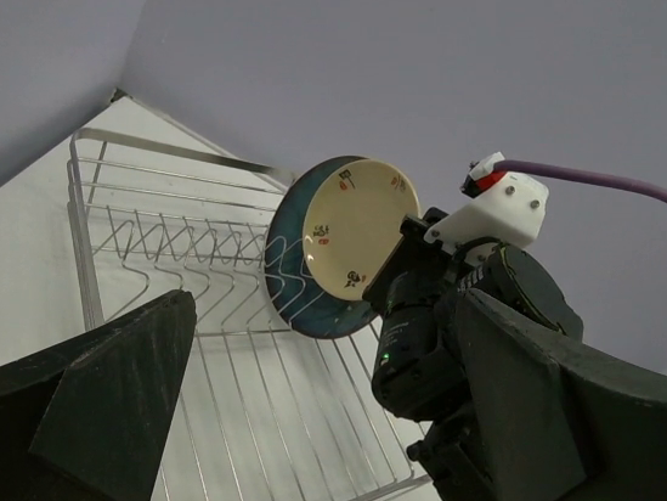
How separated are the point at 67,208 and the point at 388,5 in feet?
1.561

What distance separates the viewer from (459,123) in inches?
28.43

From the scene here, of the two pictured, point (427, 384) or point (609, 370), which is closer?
point (609, 370)

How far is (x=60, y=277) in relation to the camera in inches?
18.17

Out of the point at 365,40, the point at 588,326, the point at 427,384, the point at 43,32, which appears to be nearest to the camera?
the point at 427,384

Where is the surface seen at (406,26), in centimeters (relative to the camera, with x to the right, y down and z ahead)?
(10.1, -30.9, 64.8)

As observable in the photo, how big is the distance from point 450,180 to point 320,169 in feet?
0.976

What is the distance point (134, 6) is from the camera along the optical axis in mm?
644

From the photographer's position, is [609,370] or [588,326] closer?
[609,370]

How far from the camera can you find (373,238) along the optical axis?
51.3cm

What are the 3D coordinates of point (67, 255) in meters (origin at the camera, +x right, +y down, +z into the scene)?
(-0.269, 0.006, 0.483)

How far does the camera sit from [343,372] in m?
0.592

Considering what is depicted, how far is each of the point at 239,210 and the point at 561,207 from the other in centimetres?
52.9

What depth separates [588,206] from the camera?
78.0 cm

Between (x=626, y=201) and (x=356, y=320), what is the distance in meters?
0.549

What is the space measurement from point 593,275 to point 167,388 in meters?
0.903

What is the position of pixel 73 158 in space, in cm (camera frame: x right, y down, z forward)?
(-24.3, -8.6, 44.5)

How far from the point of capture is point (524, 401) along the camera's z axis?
0.317 ft

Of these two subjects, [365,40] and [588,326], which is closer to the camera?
[365,40]

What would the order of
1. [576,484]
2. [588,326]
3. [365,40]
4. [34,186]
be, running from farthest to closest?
[588,326], [365,40], [34,186], [576,484]

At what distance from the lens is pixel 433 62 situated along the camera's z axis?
0.673 meters

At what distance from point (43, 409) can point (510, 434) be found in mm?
92

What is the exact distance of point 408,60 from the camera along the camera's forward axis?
2.219ft
